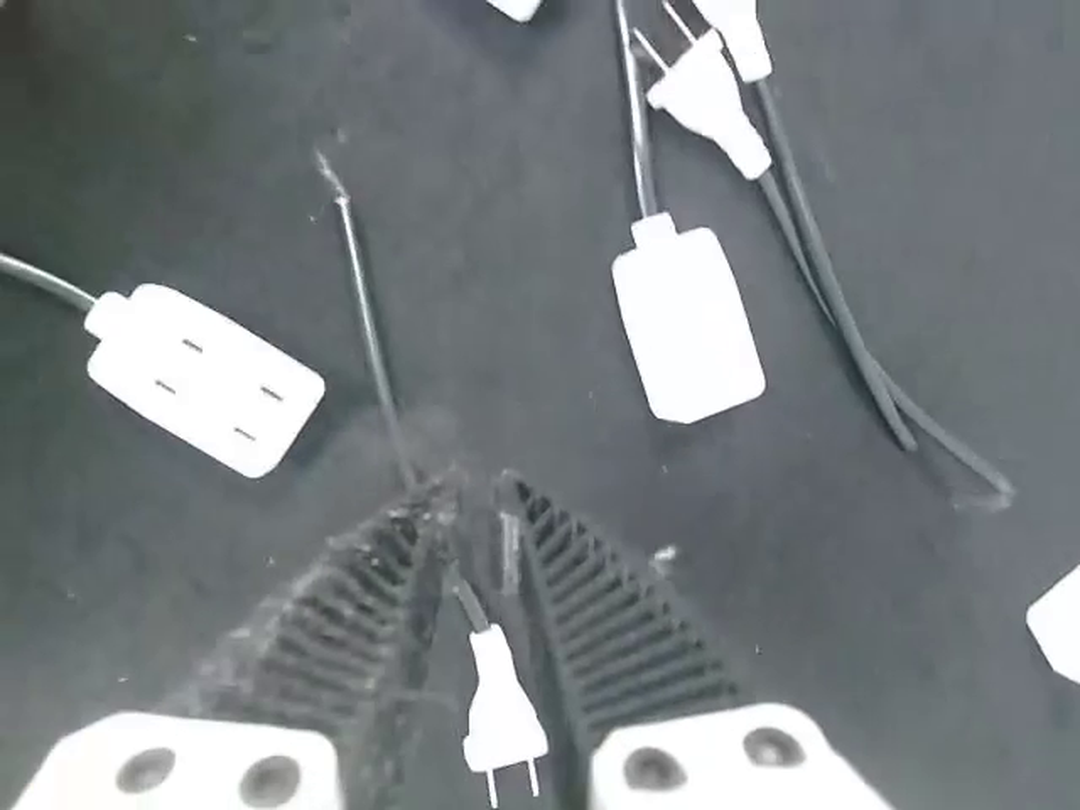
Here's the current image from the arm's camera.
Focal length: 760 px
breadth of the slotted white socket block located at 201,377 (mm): 31
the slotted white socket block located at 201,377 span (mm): 60
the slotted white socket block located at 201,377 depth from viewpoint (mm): 189
